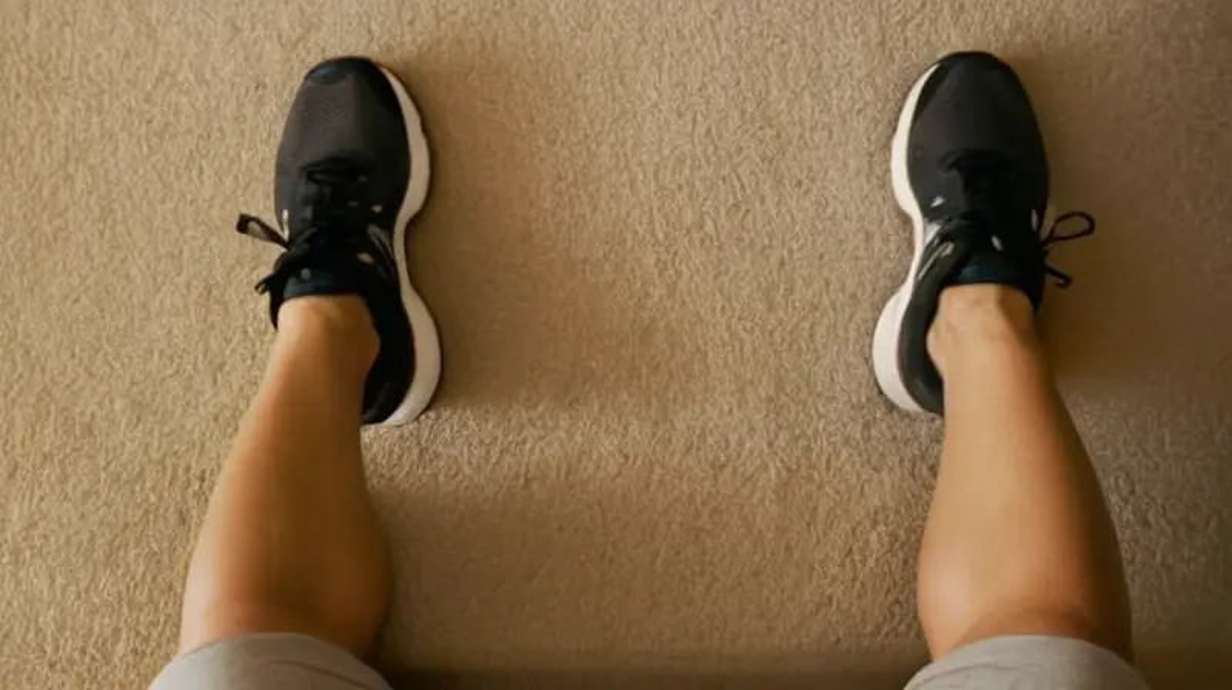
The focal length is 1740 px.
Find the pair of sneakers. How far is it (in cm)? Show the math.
Location: (385, 188)
Edge pixels: (237, 225), (1088, 219)
Size in the image = √((1088 - 237)² + (225 - 219)²) = 851 px
Real size ≈ 63.4 cm
Distance from the camera = focal length × real size / size in the image = 1740 × 63.4 / 851 = 129.6 cm
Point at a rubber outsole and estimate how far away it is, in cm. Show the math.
Location: (408, 293)
Edge pixels: (390, 71), (418, 413)
Size in the image = √((418 - 390)² + (413 - 71)²) = 343 px
Real size ≈ 25.7 cm
Distance from the camera = focal length × real size / size in the image = 1740 × 25.7 / 343 = 130.4 cm
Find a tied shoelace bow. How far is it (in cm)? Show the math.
Location: (995, 193)
Edge pixels: (954, 157), (1072, 278)
Size in the image = √((1072 - 954)² + (278 - 157)²) = 169 px
Real size ≈ 12.4 cm
Distance from the camera = focal length × real size / size in the image = 1740 × 12.4 / 169 = 127.7 cm
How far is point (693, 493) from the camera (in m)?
1.29
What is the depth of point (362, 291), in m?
1.27
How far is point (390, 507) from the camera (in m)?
1.30
